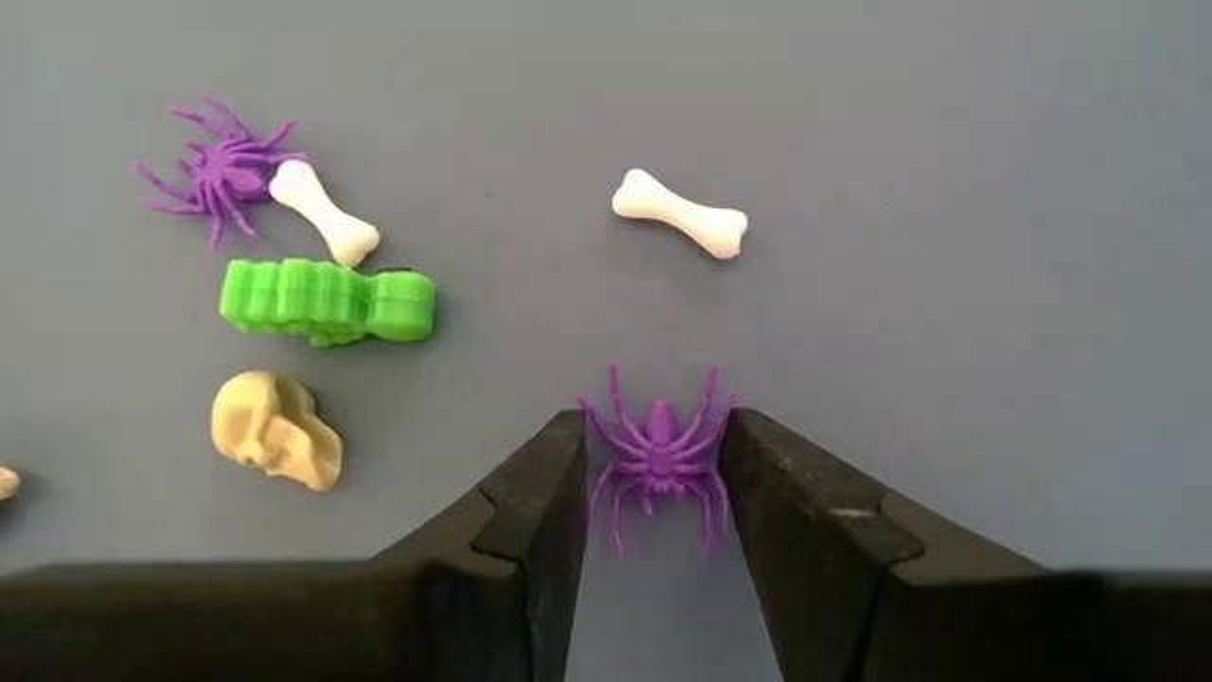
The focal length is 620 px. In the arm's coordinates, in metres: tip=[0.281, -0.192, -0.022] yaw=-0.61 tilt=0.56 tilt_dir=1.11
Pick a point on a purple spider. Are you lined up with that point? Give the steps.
Purple spider: at (658, 440)
Where the gripper would land: (661, 443)
Error right in the image ≈ 0.000 m
Error up in the image ≈ 0.000 m
Image right, in the arm's axes = (cos(yaw), sin(yaw)) = (cos(-0.61), sin(-0.61)) = (0.820, -0.573)
Image up, in the arm's axes = (-sin(yaw), cos(yaw)) = (0.573, 0.820)
Move = error right × image right + error up × image up = 0.000 × (0.820, -0.573) + 0.000 × (0.573, 0.820) = (0.000, 0.000) m
Target = tip + move = (0.281, -0.192) + (0.000, 0.000) = (0.281, -0.192) m
Distance to move = √(0.000² + 0.000²) = 0.000 m
Lined up (within 0.02 m)? 0.000 < 0.02, so yes
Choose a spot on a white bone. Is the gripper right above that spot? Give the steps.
White bone: at (680, 215)
Where the gripper would land: (661, 443)
Error right in the image ≈ 0.005 m
Error up in the image ≈ 0.039 m
Image right, in the arm's axes = (cos(yaw), sin(yaw)) = (cos(-0.61), sin(-0.61)) = (0.820, -0.573)
Image up, in the arm's axes = (-sin(yaw), cos(yaw)) = (0.573, 0.820)
Move = error right × image right + error up × image up = 0.005 × (0.820, -0.573) + 0.039 × (0.573, 0.820) = (0.026, 0.029) m
Target = tip + move = (0.281, -0.192) + (0.026, 0.029) = (0.307, -0.163) m
Distance to move = √(0.026² + 0.029²) = 0.039 m
Lined up (within 0.02 m)? 0.039 ≥ 0.02, so no
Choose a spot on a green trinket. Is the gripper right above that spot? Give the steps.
Green trinket: at (324, 300)
Where the gripper would land: (661, 443)
Error right in the image ≈ -0.053 m
Error up in the image ≈ 0.022 m
Image right, in the arm's axes = (cos(yaw), sin(yaw)) = (cos(-0.61), sin(-0.61)) = (0.820, -0.573)
Image up, in the arm's axes = (-sin(yaw), cos(yaw)) = (0.573, 0.820)
Move = error right × image right + error up × image up = -0.053 × (0.820, -0.573) + 0.022 × (0.573, 0.820) = (-0.031, 0.048) m
Target = tip + move = (0.281, -0.192) + (-0.031, 0.048) = (0.250, -0.144) m
Distance to move = √((-0.031)² + 0.048²) = 0.057 m
Lined up (within 0.02 m)? 0.057 ≥ 0.02, so no
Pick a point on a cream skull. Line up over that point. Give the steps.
Cream skull: at (279, 427)
Where the gripper would land: (661, 443)
Error right in the image ≈ -0.061 m
Error up in the image ≈ 0.001 m
Image right, in the arm's axes = (cos(yaw), sin(yaw)) = (cos(-0.61), sin(-0.61)) = (0.820, -0.573)
Image up, in the arm's axes = (-sin(yaw), cos(yaw)) = (0.573, 0.820)
Move = error right × image right + error up × image up = -0.061 × (0.820, -0.573) + 0.001 × (0.573, 0.820) = (-0.049, 0.036) m
Target = tip + move = (0.281, -0.192) + (-0.049, 0.036) = (0.232, -0.156) m
Distance to move = √((-0.049)² + 0.036²) = 0.061 m
Already lined up (within 0.02 m)? 0.061 ≥ 0.02, so no
